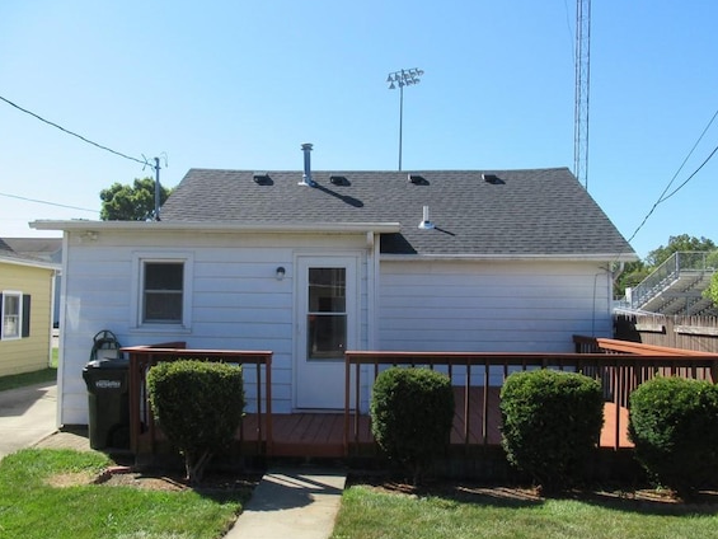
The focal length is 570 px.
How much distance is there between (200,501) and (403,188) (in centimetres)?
784

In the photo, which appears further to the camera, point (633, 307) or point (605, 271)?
point (633, 307)

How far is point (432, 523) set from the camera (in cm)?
418

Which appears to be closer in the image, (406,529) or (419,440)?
(406,529)

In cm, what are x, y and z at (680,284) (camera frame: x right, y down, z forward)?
(1466, 67, 2631)

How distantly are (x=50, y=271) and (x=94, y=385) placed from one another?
37.0 ft

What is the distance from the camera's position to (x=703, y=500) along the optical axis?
4.85 m

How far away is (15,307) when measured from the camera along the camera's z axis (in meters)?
14.3

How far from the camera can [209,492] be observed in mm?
4906

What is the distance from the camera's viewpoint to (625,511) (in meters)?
4.53

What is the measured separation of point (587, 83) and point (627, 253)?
10.7 m

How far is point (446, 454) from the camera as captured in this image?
17.7 ft

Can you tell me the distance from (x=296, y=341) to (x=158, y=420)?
2.42 meters

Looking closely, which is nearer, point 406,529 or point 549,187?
point 406,529

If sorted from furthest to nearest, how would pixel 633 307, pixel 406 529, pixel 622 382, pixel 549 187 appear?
pixel 633 307
pixel 549 187
pixel 622 382
pixel 406 529

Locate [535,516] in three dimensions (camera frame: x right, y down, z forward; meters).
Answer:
(1.35, 1.90, 4.35)

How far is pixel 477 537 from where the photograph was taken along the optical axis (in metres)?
3.91

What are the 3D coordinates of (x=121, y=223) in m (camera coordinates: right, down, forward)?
(-3.02, -0.59, 7.13)

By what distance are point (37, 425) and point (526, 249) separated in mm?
7659

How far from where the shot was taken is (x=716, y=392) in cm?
484

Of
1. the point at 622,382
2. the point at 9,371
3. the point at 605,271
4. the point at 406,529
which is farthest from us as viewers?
the point at 9,371

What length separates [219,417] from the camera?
5.08 m

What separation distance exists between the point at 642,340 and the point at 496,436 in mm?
4006
